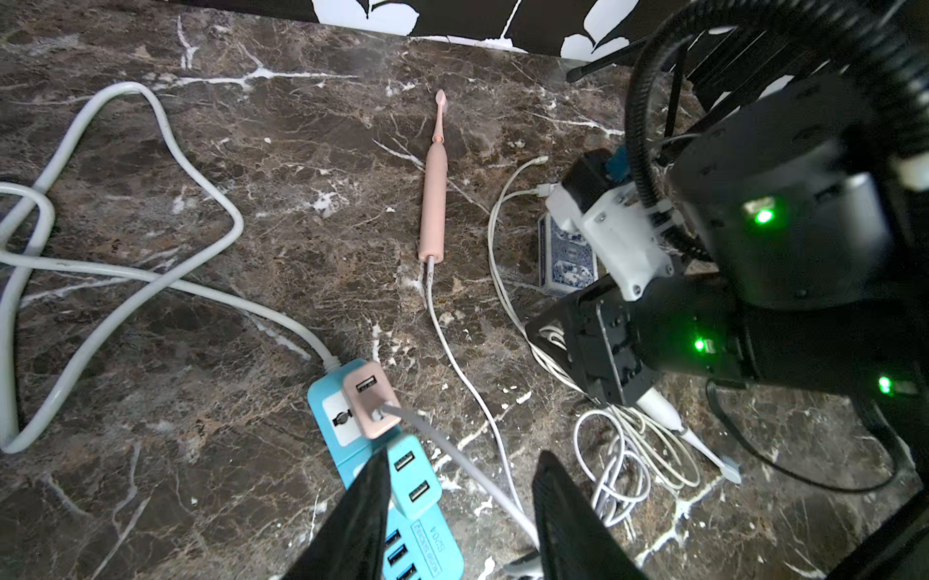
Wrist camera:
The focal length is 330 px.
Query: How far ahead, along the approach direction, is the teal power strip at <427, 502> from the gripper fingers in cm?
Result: 5.3 cm more.
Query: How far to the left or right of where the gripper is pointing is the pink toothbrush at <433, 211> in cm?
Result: 2.3 cm left, roughly.
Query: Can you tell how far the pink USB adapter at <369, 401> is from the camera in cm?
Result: Approximately 20.0 cm.
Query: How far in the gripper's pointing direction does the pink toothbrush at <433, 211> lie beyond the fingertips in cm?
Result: Something like 26.5 cm.
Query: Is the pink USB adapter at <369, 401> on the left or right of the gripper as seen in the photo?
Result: The pink USB adapter at <369, 401>? left.
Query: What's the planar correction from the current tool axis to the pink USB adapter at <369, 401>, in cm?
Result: Shift 5.3 cm left and 6.4 cm down.
